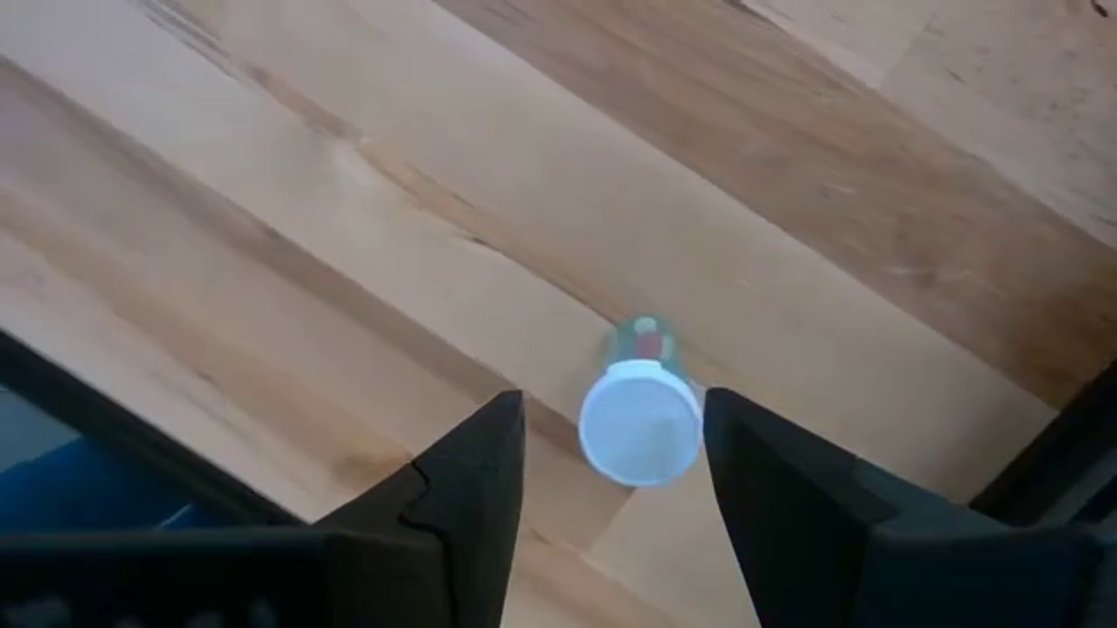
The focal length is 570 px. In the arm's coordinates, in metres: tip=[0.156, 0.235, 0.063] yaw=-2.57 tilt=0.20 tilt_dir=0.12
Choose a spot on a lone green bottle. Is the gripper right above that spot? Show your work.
Lone green bottle: at (641, 424)
Where the gripper would land: (628, 391)
Gap right in the image ~ 0.002 m
Gap up in the image ~ -0.007 m
Image right, in the arm's axes = (cos(yaw), sin(yaw)) = (cos(-2.57), sin(-2.57)) = (-0.841, -0.541)
Image up, in the arm's axes = (-sin(yaw), cos(yaw)) = (0.541, -0.841)
Move = gap right * image right + gap up * image up = 0.002 * (-0.841, -0.541) + (-0.007) * (0.541, -0.841) = (-0.005, 0.005) m
Target = tip + move = (0.156, 0.235) + (-0.005, 0.005) = (0.151, 0.240) m
Distance to move = sqrt((-0.005)**2 + 0.005**2) = 0.007 m
Lined up (within 0.02 m)? 0.007 < 0.02, so yes
